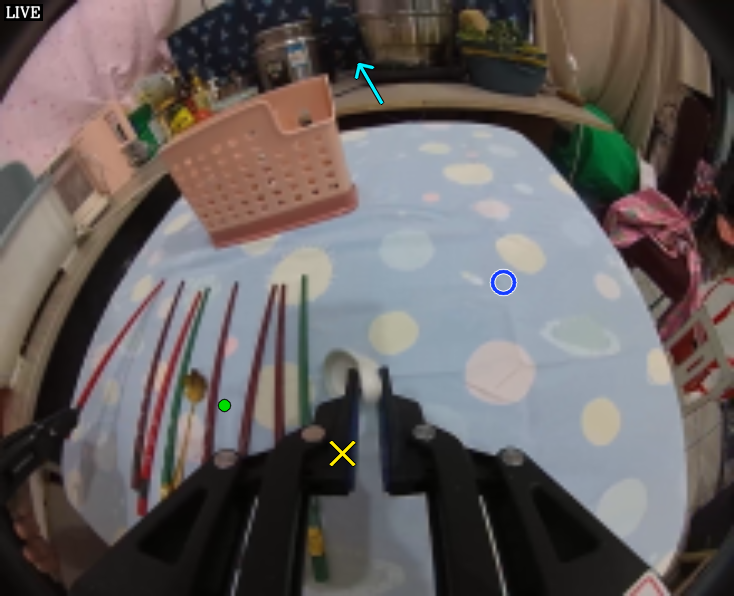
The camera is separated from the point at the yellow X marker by 2.8 in.
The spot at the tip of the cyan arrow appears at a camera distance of 32.1 in.
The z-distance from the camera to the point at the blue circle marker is 8.3 in.
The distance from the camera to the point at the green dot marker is 7.5 in.
